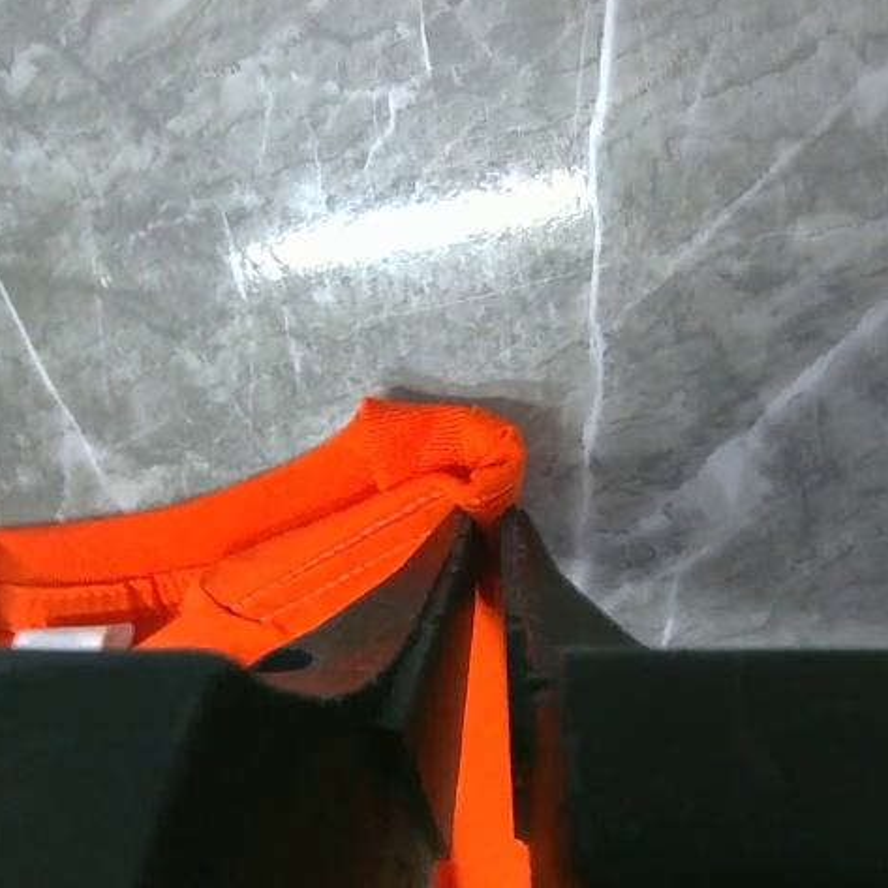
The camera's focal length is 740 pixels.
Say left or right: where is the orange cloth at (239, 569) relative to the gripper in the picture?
left

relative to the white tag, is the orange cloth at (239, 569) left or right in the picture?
right

